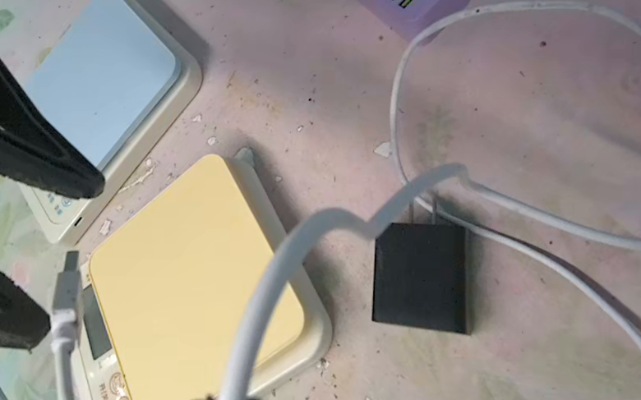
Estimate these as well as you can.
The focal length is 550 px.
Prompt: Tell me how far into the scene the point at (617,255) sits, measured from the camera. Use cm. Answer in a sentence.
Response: The point at (617,255) appears at a camera distance of 31.9 centimetres.

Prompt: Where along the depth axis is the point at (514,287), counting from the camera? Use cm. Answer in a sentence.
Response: Looking through the camera, the point at (514,287) is about 33.0 centimetres away.

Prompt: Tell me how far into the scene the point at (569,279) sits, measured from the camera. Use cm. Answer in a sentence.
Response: From where the picture was taken, the point at (569,279) is about 31.9 centimetres away.

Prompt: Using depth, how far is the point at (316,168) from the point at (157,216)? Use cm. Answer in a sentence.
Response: The vector from the point at (316,168) to the point at (157,216) has a length of 11.1 centimetres.

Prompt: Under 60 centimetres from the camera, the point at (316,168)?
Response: Yep

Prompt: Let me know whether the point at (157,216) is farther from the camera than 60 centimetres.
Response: Nope

